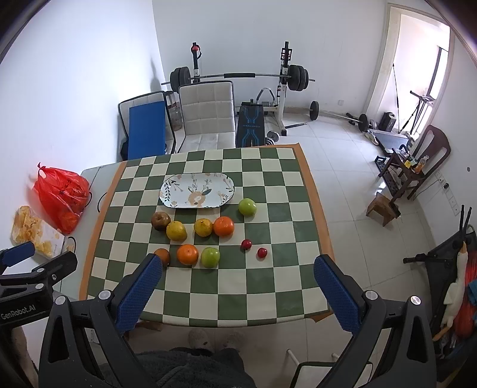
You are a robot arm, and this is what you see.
<question>In a smallest-to-largest lineup, would putting the oval patterned plate near (186, 190) after the green apple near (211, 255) be a mistake?</question>
<answer>no</answer>
<question>If the big orange near (187, 253) and the oval patterned plate near (186, 190) were each packed in a box cut exactly to size, which box would the big orange near (187, 253) go into, the smaller box or the bigger box?</question>
<answer>the smaller box</answer>
